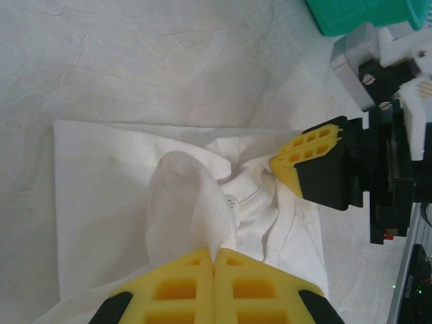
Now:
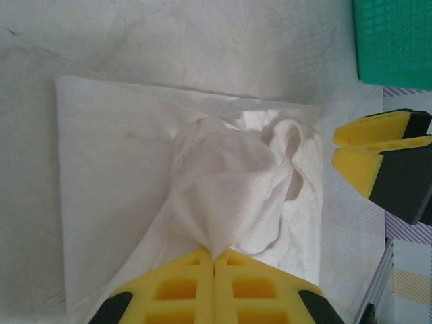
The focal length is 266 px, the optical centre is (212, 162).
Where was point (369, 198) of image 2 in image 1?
moved
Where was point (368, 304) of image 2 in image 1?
[415, 245]
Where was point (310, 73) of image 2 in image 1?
[256, 64]
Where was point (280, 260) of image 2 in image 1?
[275, 260]
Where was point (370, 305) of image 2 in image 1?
[416, 245]
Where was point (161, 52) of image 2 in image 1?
[82, 140]
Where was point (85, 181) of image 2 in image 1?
[54, 279]
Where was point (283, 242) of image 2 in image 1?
[272, 244]
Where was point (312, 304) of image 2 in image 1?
on the gripper
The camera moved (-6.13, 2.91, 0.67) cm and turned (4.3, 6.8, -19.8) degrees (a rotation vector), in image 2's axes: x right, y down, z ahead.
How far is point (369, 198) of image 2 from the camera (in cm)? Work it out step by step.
Match in image 1: it moved, so can't triangulate
Depth by eye ≈ 18.4 cm
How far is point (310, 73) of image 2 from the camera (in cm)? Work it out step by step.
Match in image 1: (256, 64)
Lens distortion: small
With the camera's turn undone = (256, 64) rotated by (-4.3, -6.8, 19.8) degrees = (250, 102)
Parallax in x = 250 - 310 = -60 px
Pixels from centre = 250 - 212 = 38 px
Depth = (focal length · move right - pixels from centre · move ahead) / parallax = (266 · (-6.13) - 38 · 0.67) / (-60) = (-1630.58 - 25.46) / (-60) = -1656.04 / (-60) = 27.6 cm
